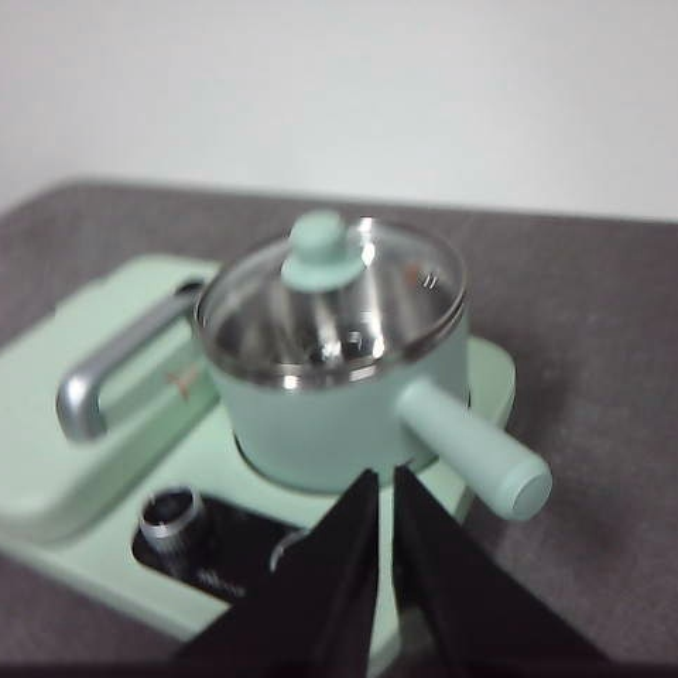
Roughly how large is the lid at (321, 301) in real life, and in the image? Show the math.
Real size ≈ 15.6 cm
Opposite edges: (204, 347), (453, 250)
Size in pixels = √((453 - 204)² + (347 - 250)²) = 267 px
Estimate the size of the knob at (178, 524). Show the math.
Real size ≈ 3.5 cm
Opposite edges: (155, 494), (194, 545)
Size in pixels = √((194 - 155)² + (545 - 494)²) = 64 px
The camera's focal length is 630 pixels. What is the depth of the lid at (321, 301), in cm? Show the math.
Depth = focal length × real size / size in pixels = 630 × 15.6 / 267 = 36.8 cm
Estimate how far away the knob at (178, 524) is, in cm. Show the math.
Depth = focal length × real size / size in pixels = 630 × 3.5 / 64 = 34.5 cm
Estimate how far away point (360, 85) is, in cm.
75.0
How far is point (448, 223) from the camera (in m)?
0.740
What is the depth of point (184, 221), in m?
0.843
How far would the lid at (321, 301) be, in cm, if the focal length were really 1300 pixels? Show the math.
Depth = focal length × real size / size in pixels = 1300 × 15.6 / 267 = 76.0 cm
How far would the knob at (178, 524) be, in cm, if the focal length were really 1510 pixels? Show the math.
Depth = focal length × real size / size in pixels = 1510 × 3.5 / 64 = 82.6 cm
